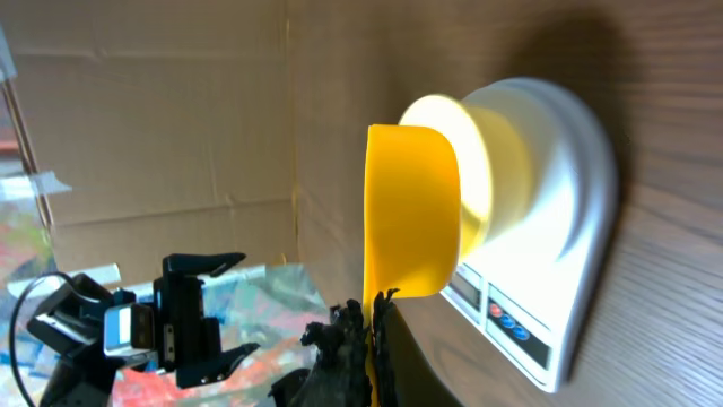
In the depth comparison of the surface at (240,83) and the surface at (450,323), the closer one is the surface at (450,323).
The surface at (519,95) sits 237mm from the camera.
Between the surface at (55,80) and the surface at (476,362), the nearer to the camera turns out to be the surface at (476,362).
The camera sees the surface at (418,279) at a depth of 111mm.
